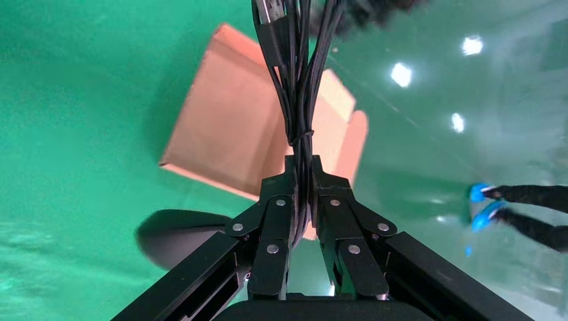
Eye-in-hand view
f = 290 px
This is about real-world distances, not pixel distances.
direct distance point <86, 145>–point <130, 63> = 131 millimeters
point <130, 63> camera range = 418 millimeters
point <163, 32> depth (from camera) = 440 millimeters
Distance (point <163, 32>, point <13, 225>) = 324 millimeters
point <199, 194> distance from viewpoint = 464 millimeters
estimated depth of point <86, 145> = 391 millimeters
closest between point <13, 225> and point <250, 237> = point <250, 237>
